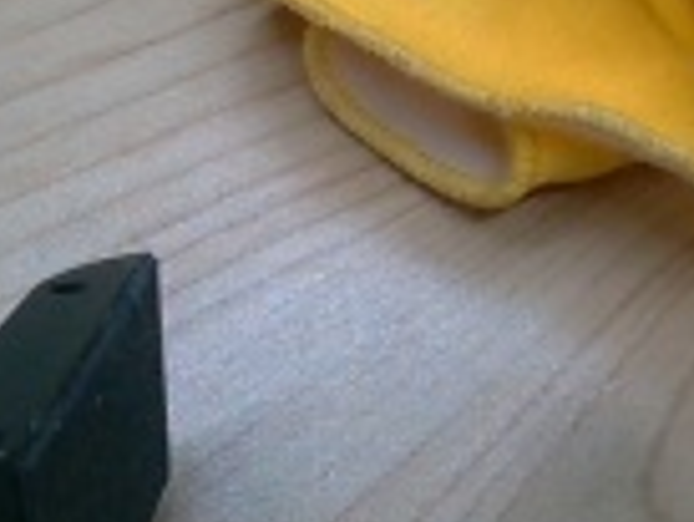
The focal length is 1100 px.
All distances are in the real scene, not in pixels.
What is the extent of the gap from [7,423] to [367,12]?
0.222 ft

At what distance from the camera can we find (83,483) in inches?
2.95

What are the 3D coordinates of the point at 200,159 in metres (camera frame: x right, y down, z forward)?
(-0.017, -0.012, 0.131)

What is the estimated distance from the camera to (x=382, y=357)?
0.12 metres

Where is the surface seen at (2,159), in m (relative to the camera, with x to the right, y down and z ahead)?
(-0.040, -0.012, 0.129)

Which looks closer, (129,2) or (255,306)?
(255,306)

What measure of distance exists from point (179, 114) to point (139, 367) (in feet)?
0.17

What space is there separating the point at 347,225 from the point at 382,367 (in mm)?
18

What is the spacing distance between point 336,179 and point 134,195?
2.4cm

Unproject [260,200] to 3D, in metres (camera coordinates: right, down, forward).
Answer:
(-0.010, -0.007, 0.129)

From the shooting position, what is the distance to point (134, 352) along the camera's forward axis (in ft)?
0.29

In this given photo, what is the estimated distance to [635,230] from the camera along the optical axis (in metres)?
0.13

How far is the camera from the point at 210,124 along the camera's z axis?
0.440 ft

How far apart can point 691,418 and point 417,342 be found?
31 millimetres

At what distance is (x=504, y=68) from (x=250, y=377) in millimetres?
44

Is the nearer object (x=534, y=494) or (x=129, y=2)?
(x=534, y=494)

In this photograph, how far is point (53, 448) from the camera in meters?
0.07

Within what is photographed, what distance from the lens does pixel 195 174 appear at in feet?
0.43

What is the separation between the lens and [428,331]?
0.398 ft

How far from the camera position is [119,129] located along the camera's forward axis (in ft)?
0.43
